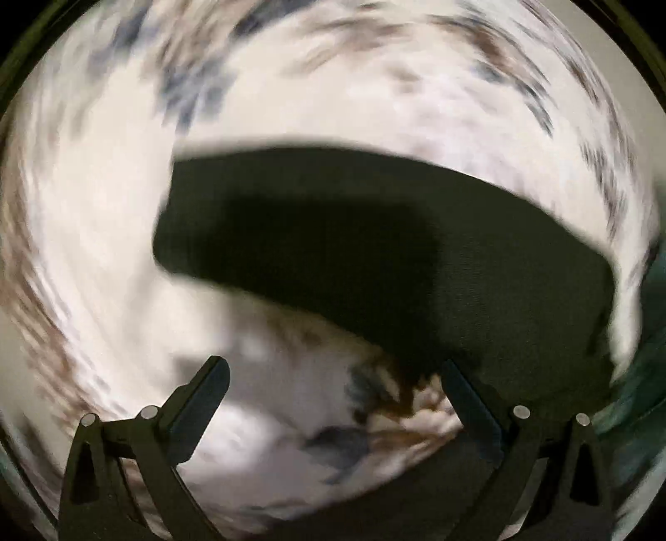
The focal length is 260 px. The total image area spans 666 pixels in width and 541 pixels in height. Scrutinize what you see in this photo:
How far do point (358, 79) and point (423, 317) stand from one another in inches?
5.14

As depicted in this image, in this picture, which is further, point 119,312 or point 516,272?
point 516,272

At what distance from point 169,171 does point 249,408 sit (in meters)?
0.12

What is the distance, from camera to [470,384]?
0.08m

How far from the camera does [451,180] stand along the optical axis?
0.11m

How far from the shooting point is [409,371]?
0.407ft

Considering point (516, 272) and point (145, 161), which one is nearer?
point (145, 161)

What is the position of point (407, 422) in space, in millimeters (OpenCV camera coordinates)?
(42, 83, 126)

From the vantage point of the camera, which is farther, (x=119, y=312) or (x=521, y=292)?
(x=521, y=292)

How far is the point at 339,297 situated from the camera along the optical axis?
0.11m

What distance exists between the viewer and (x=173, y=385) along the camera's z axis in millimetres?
93

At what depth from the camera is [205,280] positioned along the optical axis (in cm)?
9.5

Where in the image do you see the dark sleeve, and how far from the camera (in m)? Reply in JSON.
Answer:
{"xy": [375, 250], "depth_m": 0.108}

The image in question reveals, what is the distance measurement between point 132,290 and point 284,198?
0.264 ft

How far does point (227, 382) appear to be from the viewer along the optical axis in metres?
0.10

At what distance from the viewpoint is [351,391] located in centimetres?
11.8

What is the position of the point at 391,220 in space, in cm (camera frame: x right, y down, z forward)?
(2.5, -2.6, 10.8)

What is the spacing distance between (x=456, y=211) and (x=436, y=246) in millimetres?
23
